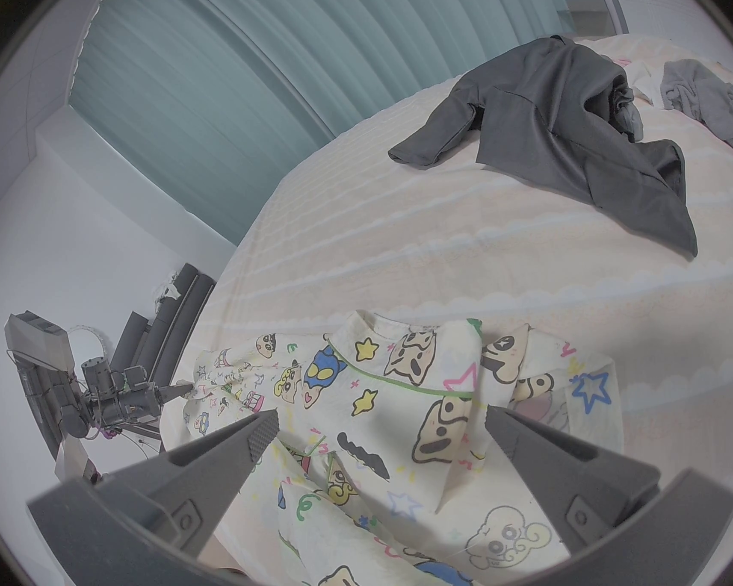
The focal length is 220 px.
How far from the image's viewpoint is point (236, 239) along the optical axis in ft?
7.26

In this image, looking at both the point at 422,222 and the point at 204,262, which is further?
the point at 204,262

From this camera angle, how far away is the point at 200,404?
0.34m

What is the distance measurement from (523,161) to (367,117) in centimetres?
131.4

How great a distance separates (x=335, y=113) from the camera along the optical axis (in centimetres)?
111.0

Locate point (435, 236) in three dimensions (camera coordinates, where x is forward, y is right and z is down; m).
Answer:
(0.233, 0.076, -0.063)

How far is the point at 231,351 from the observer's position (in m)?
0.33

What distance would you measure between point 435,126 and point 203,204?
7.609ft

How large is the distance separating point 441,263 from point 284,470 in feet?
0.76

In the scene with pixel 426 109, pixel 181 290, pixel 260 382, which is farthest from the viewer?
pixel 181 290

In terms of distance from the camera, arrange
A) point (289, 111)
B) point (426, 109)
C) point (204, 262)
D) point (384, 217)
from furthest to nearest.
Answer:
point (204, 262) > point (289, 111) > point (426, 109) > point (384, 217)

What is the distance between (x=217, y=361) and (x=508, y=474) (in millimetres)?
445

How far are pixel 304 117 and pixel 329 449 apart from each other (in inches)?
63.25

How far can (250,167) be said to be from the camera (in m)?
1.47

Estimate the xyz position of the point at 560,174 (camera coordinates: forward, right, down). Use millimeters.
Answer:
(146, 175, -111)

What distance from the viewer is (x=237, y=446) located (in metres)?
0.06

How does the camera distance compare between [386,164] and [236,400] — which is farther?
[386,164]

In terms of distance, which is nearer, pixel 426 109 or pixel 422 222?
pixel 422 222

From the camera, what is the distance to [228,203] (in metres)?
1.77

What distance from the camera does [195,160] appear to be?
138.7cm

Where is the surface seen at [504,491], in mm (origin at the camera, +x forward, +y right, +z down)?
(87, 81, 117)

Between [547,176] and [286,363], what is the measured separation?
0.35m

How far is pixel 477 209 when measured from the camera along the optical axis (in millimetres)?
217
